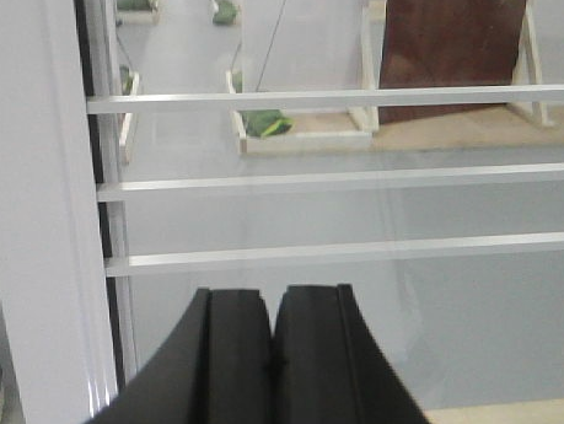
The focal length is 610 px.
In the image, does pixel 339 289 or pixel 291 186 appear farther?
pixel 291 186

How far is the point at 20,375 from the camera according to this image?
48.3cm

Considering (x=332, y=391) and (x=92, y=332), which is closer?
(x=332, y=391)

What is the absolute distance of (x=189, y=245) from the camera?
471mm

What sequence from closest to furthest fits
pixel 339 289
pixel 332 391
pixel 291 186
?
pixel 332 391, pixel 339 289, pixel 291 186

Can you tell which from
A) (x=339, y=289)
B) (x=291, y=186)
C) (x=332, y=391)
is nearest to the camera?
(x=332, y=391)

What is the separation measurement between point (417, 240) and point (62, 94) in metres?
0.29

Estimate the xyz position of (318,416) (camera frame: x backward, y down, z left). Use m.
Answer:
(-0.082, 0.027, -0.005)

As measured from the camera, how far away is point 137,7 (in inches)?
15.15

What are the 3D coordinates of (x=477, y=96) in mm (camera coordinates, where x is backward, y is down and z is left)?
(-431, -82, -139)

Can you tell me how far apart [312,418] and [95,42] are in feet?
1.20

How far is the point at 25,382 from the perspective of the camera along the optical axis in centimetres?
48.7

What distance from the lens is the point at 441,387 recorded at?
1.939 ft

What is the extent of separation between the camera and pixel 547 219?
1.636 feet

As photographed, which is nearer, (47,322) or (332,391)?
(332,391)

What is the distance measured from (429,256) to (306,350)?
0.42 meters

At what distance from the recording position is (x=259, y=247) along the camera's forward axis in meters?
0.48

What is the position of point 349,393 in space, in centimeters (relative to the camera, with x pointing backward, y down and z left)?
(-8.5, 2.5, -0.9)

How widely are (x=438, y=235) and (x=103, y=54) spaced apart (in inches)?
11.37

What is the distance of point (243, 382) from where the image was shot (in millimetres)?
90

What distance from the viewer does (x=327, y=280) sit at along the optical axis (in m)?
0.50

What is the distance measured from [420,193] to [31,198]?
0.929ft

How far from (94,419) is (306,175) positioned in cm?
36.7
